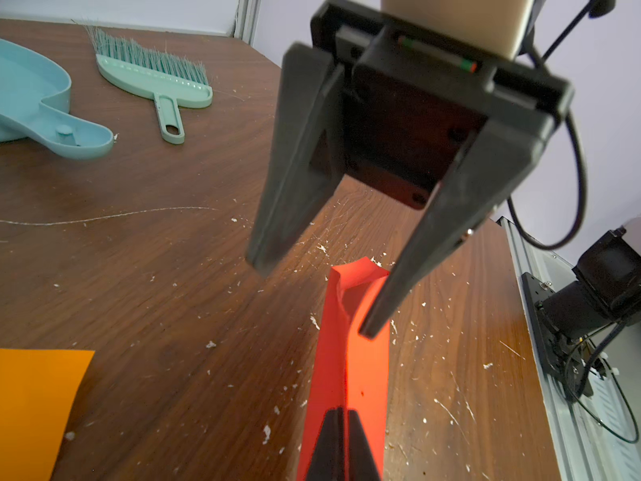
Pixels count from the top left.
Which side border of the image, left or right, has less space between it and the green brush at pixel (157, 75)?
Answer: left
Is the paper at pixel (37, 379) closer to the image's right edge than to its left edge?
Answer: no
